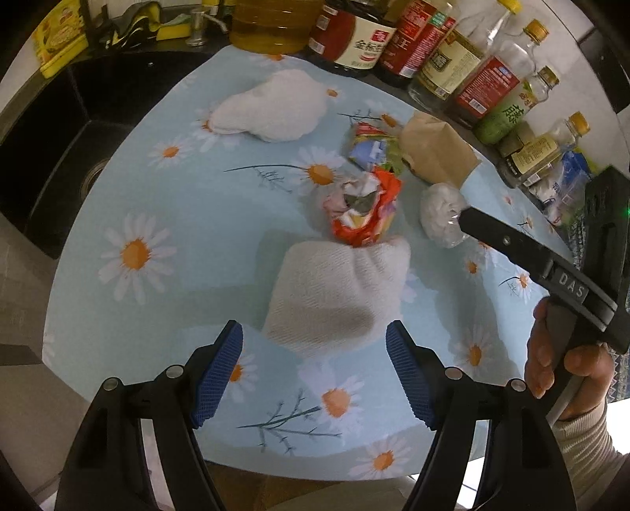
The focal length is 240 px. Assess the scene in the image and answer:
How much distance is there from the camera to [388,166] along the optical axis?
0.188 meters

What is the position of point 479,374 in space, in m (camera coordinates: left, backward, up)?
(-0.167, -0.188, -0.114)

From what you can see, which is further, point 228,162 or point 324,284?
point 228,162

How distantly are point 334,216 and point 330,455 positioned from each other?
0.173 meters

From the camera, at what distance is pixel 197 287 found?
0.476 ft

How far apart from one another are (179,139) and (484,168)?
39.2 cm

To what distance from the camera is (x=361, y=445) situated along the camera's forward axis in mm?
144

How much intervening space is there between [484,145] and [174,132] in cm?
45.3

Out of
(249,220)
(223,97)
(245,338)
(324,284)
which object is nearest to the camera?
(324,284)

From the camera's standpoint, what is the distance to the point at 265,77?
0.698 ft

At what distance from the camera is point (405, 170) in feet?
0.738

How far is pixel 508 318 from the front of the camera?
0.219 meters

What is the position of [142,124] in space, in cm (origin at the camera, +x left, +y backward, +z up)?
(16.4, -15.8, 13.1)

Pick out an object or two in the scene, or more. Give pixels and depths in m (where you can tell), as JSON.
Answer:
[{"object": "brown paper bag", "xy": [437, 153], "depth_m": 0.198}, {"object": "black sink", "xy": [59, 157]}, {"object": "folded white towel", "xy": [335, 295], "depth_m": 0.125}, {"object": "crumpled red-orange wrapper", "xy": [365, 208], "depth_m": 0.147}, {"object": "colourful wrapper", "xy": [370, 147], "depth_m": 0.192}, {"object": "clear plastic wad", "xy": [440, 214]}]

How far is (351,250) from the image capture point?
0.133 metres

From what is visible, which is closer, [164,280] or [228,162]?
[164,280]

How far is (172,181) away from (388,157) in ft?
0.588

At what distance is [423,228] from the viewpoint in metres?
0.196
